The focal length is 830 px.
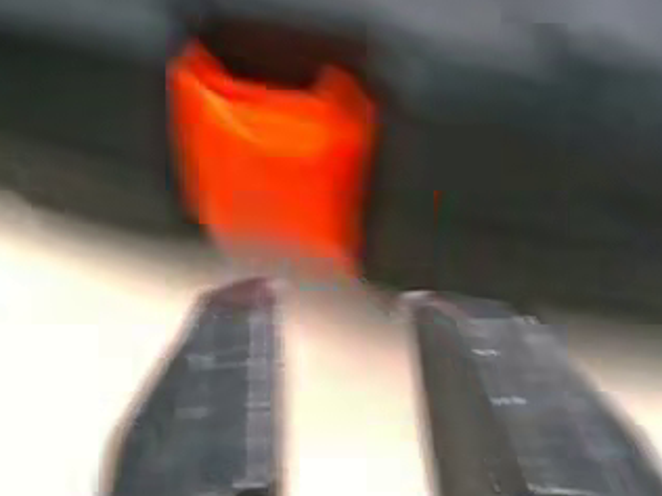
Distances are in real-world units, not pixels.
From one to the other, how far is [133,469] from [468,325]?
0.04 metres

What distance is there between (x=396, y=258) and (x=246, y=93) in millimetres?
42

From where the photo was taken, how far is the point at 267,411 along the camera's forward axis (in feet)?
0.24

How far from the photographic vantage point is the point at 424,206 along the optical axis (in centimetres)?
14.8

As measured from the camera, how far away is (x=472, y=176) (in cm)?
14.2

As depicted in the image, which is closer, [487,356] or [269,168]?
[487,356]

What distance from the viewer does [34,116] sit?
161 mm

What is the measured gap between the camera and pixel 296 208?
0.15 metres

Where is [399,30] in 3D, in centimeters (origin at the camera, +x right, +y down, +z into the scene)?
(1.1, -3.5, 13.6)

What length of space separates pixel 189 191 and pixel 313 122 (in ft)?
0.11

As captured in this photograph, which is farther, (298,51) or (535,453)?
(298,51)

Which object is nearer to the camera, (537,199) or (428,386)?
(428,386)

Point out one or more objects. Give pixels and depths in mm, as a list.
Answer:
- latch [269,145]: 141 mm

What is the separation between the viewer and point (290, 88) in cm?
14.5

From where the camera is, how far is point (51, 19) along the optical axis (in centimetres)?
14.6

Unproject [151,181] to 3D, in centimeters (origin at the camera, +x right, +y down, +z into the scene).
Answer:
(-3.5, -1.3, 16.4)

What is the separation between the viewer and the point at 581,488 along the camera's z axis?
0.218ft

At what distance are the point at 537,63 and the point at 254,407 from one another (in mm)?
82
